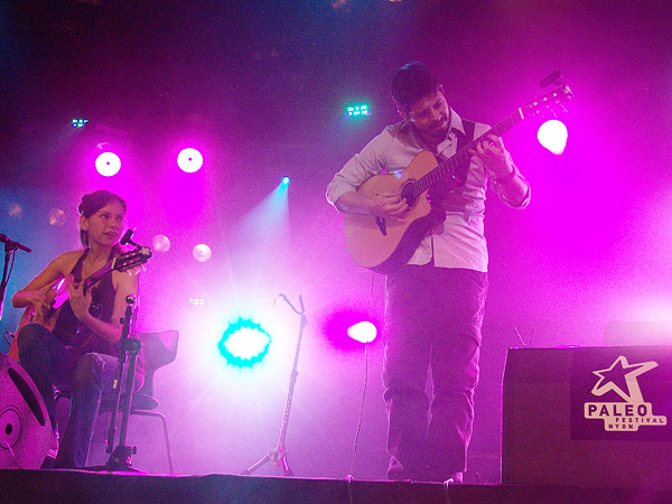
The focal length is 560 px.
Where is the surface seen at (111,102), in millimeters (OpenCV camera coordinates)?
(-2404, -1601, 5977)

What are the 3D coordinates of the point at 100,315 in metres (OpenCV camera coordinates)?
(-1.46, 0.39, 3.47)

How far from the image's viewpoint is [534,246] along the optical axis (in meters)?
4.85

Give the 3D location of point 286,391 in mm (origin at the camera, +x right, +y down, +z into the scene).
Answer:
(-471, 1318, 5277)

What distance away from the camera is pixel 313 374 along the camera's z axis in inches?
207

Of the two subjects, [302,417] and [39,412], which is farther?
[302,417]

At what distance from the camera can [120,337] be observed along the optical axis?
3.38m

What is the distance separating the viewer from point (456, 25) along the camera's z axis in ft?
16.1

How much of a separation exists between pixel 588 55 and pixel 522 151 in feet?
3.14

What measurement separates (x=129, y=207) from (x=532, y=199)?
422cm

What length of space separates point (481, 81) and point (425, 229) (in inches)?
114

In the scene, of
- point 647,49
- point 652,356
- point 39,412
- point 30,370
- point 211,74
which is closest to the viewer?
point 652,356

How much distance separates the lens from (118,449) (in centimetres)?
311

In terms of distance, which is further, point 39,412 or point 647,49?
point 647,49

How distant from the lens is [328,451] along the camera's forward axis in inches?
199

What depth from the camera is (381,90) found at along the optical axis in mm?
5461

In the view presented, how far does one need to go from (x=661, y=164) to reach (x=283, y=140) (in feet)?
11.5

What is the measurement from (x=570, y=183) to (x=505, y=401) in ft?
12.4

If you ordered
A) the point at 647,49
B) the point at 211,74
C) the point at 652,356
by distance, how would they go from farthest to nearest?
the point at 211,74
the point at 647,49
the point at 652,356

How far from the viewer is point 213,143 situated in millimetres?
6035

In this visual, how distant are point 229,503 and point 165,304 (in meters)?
4.59

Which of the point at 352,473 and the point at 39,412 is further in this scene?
the point at 352,473

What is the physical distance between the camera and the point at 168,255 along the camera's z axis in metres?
6.02
